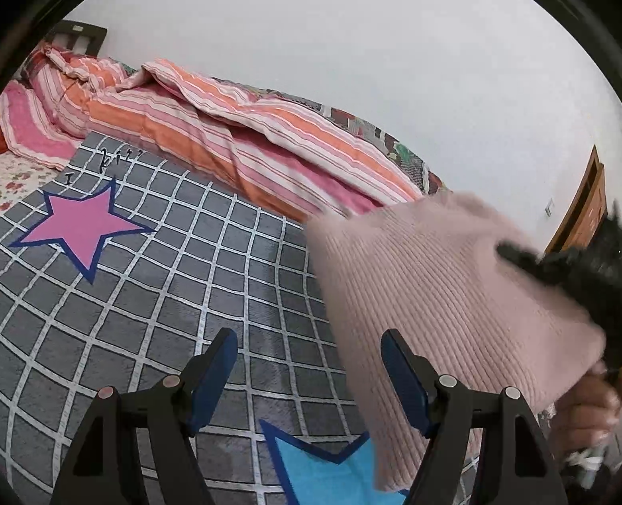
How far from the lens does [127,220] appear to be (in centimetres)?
23.6

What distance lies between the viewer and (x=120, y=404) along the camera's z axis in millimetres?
51

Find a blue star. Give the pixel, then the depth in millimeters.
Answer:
(325, 473), 119 millimeters

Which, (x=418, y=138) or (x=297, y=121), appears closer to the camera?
(x=297, y=121)

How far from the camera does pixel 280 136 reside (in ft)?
1.147

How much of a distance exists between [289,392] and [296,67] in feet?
2.223

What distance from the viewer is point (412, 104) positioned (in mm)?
535

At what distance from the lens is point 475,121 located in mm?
542

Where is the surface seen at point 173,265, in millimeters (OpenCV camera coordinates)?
(-144, 12, 230)

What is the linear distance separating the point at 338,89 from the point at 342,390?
636mm

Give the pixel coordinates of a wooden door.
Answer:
(584, 206)

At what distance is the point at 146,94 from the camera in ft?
0.978

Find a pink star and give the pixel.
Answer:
(82,226)

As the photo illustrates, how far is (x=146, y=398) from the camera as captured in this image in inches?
2.24

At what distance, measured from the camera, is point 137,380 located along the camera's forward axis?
11.3 centimetres

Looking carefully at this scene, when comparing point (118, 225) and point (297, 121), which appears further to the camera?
point (297, 121)

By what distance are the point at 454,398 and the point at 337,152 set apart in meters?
0.394

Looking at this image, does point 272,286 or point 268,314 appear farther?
point 272,286

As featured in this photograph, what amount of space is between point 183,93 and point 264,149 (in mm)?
176

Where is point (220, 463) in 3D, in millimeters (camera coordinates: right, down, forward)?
(-54, 125, 98)

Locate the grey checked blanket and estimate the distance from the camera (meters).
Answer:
(154,294), 0.183 meters
